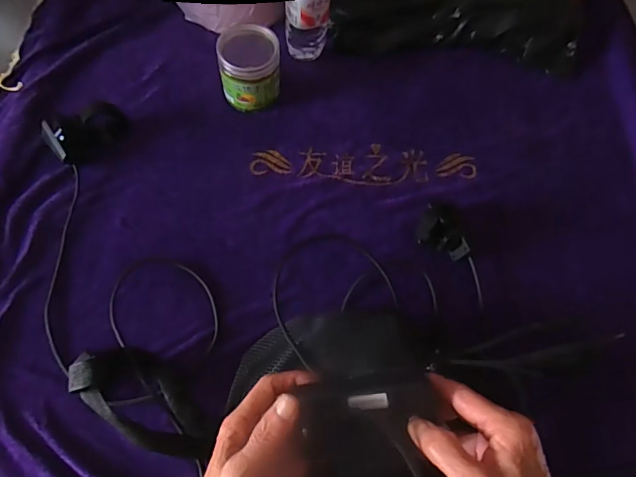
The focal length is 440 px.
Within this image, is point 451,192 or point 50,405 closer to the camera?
point 50,405

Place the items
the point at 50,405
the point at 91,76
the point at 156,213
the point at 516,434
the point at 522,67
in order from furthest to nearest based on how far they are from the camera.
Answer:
the point at 522,67
the point at 91,76
the point at 156,213
the point at 50,405
the point at 516,434

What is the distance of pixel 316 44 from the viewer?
25.25 inches

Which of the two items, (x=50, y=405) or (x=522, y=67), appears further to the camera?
(x=522, y=67)

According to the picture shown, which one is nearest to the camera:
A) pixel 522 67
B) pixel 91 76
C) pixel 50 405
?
pixel 50 405

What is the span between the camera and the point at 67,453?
438 millimetres

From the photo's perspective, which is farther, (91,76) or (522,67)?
(522,67)

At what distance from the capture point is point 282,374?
326mm

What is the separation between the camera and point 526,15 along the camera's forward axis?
2.143ft

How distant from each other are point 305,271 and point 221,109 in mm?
267

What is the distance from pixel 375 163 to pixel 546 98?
288mm

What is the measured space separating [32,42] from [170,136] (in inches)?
11.43

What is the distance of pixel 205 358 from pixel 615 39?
0.768m

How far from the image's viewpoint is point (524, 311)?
20.87 inches

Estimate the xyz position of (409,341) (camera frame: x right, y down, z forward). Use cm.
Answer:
(8.9, 10.1, 43.2)

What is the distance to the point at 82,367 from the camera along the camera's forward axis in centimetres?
40.4

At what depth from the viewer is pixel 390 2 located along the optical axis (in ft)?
2.105

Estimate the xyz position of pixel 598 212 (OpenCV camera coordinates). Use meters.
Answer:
(0.366, -0.034, 0.593)

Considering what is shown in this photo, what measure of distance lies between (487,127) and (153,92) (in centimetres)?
47.9

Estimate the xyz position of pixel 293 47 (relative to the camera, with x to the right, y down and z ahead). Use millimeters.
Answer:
(-38, -287, 659)

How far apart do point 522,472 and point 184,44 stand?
2.182 ft

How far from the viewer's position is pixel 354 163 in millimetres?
599

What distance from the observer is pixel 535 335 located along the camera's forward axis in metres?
0.441
